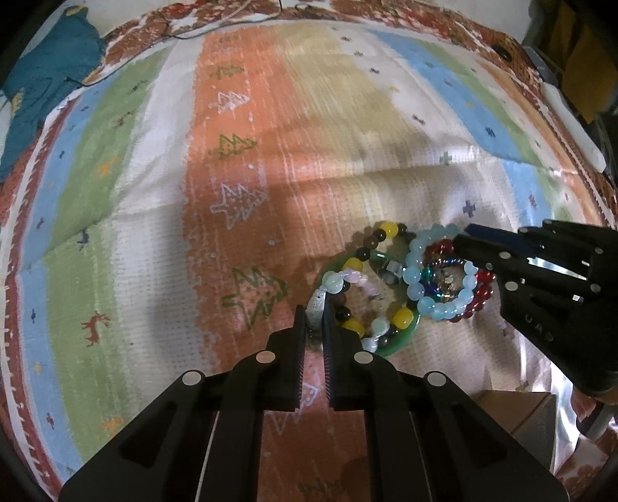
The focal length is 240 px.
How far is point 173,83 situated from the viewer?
20.3 centimetres

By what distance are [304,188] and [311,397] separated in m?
0.142

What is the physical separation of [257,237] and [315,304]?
6.3cm

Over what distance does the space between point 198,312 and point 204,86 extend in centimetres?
24.8

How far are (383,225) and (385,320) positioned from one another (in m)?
0.065

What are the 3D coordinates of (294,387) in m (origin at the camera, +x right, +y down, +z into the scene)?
(-0.006, 0.041, 0.065)

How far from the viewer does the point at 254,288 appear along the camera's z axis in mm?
143

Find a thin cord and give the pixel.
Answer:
[191,37]

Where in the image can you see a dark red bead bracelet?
(482, 297)

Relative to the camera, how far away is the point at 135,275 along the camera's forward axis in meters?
0.133

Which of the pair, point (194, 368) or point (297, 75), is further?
point (297, 75)

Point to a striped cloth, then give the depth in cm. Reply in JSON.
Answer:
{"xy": [328, 128], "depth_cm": 19.2}

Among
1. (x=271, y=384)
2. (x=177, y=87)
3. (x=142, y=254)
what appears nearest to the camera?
(x=271, y=384)

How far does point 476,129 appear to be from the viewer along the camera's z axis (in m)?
0.225

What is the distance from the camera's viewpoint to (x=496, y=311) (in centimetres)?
15.3

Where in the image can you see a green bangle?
(401, 341)

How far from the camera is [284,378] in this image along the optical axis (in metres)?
0.068

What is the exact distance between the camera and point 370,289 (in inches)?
5.95

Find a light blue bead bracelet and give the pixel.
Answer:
(415, 270)

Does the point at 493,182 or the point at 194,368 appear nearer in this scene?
the point at 194,368

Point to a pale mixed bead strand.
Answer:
(331,281)

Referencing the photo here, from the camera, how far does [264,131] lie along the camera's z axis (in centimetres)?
18.5

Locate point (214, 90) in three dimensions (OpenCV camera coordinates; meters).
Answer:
(-0.109, -0.182, 0.200)
